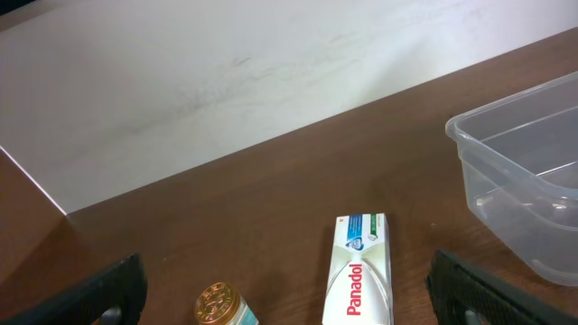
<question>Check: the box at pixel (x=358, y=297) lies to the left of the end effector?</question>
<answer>No</answer>
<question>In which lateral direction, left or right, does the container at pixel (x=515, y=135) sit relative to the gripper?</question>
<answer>The answer is right.</answer>
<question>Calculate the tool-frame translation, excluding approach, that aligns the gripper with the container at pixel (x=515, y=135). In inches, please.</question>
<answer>Go 8.6 inches right and 1.1 inches down.</answer>
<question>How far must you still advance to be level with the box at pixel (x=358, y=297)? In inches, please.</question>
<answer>Roughly 3.6 inches ahead of the tips.</answer>
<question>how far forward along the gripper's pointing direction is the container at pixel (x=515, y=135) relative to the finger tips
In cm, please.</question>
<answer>About 19.3 centimeters.</answer>
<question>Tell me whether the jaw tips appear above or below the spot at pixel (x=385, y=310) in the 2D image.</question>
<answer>The jaw tips appear above the spot at pixel (x=385, y=310) in the 2D image.</answer>
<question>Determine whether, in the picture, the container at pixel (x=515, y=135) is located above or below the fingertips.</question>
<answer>In the picture, the container at pixel (x=515, y=135) is above the fingertips.</answer>
